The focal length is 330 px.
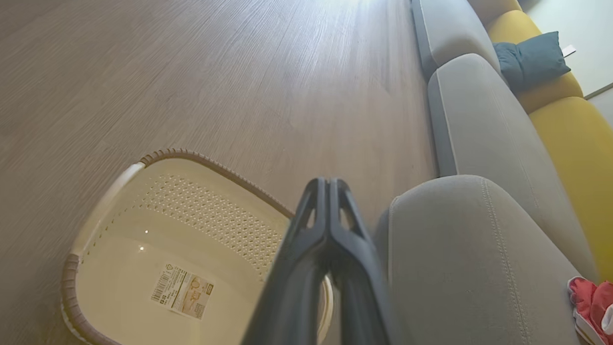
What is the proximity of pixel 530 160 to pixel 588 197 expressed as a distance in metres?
0.465

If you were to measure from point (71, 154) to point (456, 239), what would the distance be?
63.1 centimetres

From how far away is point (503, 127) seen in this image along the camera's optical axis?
3.802ft

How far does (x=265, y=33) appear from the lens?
929 mm

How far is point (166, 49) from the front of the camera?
67.0cm

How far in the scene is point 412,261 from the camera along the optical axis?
0.626m

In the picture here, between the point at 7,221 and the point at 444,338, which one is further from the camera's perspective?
the point at 444,338

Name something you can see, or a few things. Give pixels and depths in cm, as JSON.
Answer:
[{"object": "yellow backrest", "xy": [605, 199], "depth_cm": 120.5}]

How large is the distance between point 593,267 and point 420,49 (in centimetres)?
144.6

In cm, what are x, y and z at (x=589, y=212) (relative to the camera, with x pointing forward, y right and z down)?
(122.3, 115.6, 16.9)

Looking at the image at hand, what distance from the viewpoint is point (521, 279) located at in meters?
0.497

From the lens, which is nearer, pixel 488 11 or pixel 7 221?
pixel 7 221

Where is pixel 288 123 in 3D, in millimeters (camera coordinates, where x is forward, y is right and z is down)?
(822, -46, -125)

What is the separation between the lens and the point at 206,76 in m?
0.711

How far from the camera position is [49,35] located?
1.740 feet

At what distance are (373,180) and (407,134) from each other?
42.3 centimetres

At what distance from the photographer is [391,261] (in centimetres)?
66.3

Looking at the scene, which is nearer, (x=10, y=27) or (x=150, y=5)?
(x=10, y=27)
